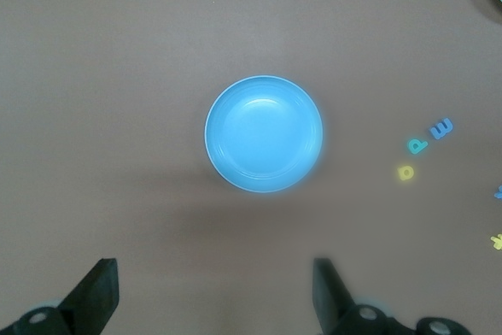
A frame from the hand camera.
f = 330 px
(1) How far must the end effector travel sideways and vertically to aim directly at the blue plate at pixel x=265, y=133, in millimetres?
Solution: 57 millimetres to the right, 38 millimetres up
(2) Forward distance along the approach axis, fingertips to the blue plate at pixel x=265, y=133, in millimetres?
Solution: 411 millimetres
